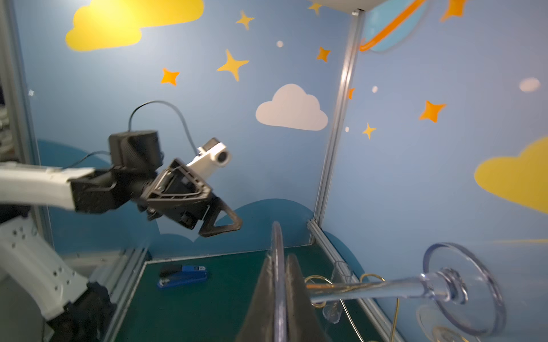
Q1. What's the z-distance of the blue stapler at pixel (x=182, y=276) from the camera?
A1. 65cm

Q2. The blue stapler at pixel (x=182, y=276) to the point at (x=202, y=324), how far?
A2. 17cm

Q3. How far from the camera would you say the point at (x=389, y=19) is?
A3. 63cm

Q4. Need the farther of the point at (x=188, y=200) and the point at (x=481, y=118) from the camera.
A4. the point at (x=481, y=118)

